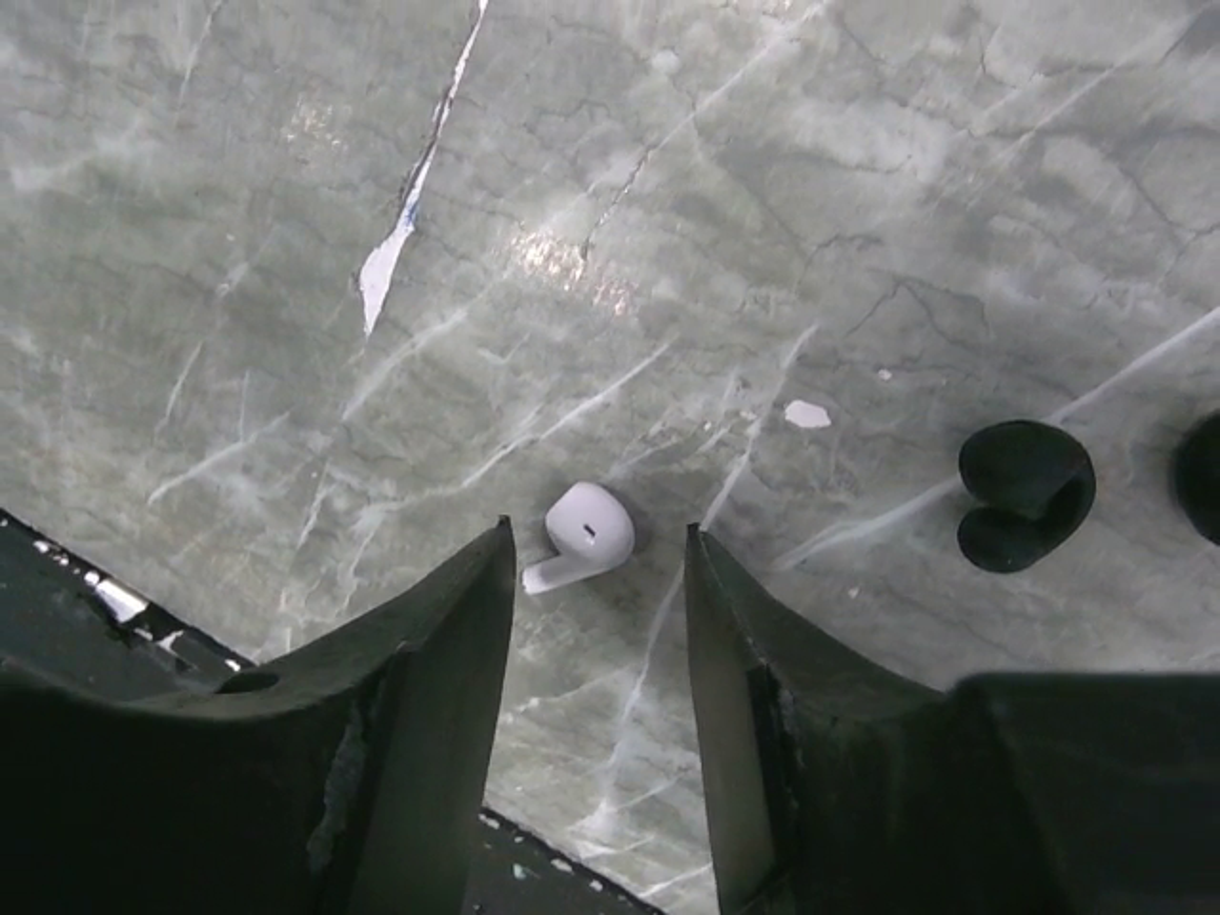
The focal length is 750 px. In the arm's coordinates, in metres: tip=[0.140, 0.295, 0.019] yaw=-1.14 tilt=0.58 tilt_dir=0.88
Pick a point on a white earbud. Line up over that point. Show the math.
White earbud: pixel (588, 528)
Spot straight below the gripper: (597, 546)
Error right in the picture ~ -0.001 m
Error up in the picture ~ 0.004 m
Picture right, in the arm's axes = (cos(yaw), sin(yaw)) = (cos(-1.14), sin(-1.14)) = (0.418, -0.909)
Picture up, in the arm's axes = (-sin(yaw), cos(yaw)) = (0.909, 0.418)
Move = error right * picture right + error up * picture up = -0.001 * (0.418, -0.909) + 0.004 * (0.909, 0.418) = (0.003, 0.003) m
Target = tip + move = (0.140, 0.295) + (0.003, 0.003) = (0.143, 0.298) m
Length of the move = sqrt(0.003**2 + 0.003**2) = 0.004 m
Lined up already (within 0.02 m)? 0.004 < 0.02, so yes
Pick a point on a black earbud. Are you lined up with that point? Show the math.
Black earbud: pixel (1026, 494)
Spot straight below the gripper: (597, 546)
Error right in the picture ~ 0.075 m
Error up in the picture ~ 0.019 m
Picture right, in the arm's axes = (cos(yaw), sin(yaw)) = (cos(-1.14), sin(-1.14)) = (0.418, -0.909)
Picture up, in the arm's axes = (-sin(yaw), cos(yaw)) = (0.909, 0.418)
Move = error right * picture right + error up * picture up = 0.075 * (0.418, -0.909) + 0.019 * (0.909, 0.418) = (0.049, -0.060) m
Target = tip + move = (0.140, 0.295) + (0.049, -0.060) = (0.189, 0.235) m
Length of the move = sqrt(0.049**2 + (-0.060)**2) = 0.077 m
Lined up (within 0.02 m)? 0.077 >= 0.02, so no
